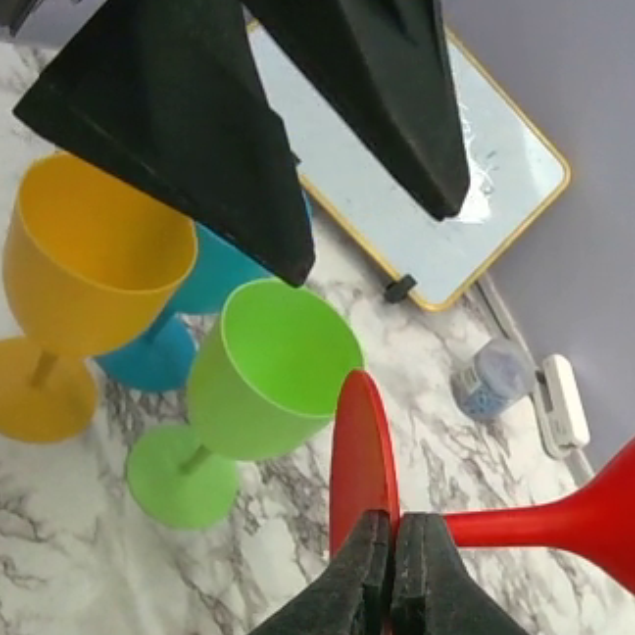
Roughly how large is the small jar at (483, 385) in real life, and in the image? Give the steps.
Actual size ≈ 7.5 cm
Edge pixels: (457, 404), (524, 357)
Size in pixels = sqrt((524 - 457)^2 + (404 - 357)^2) = 82 px
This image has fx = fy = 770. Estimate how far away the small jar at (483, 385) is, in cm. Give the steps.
Depth = focal length * actual size / size in pixels = 770 * 7.5 / 82 = 70.4 cm
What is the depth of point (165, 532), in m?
0.487
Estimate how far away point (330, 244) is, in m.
0.707
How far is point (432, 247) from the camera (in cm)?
71.0
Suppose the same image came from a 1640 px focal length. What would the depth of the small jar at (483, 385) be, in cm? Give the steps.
Depth = focal length * actual size / size in pixels = 1640 * 7.5 / 82 = 150.0 cm
